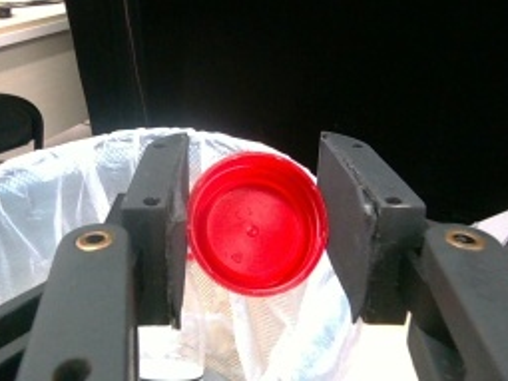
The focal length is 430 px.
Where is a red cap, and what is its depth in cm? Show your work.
Location: (255, 222)
Opposite edges: (257, 152), (257, 296)
Apparent span = 296 − 152 = 144 px
Physical span ≈ 3.3 cm
Depth = focal length × physical span / apparent span = 430 × 3.3 / 144 = 9.9 cm
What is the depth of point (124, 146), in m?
0.334
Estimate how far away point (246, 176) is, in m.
0.108
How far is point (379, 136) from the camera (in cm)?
135.3
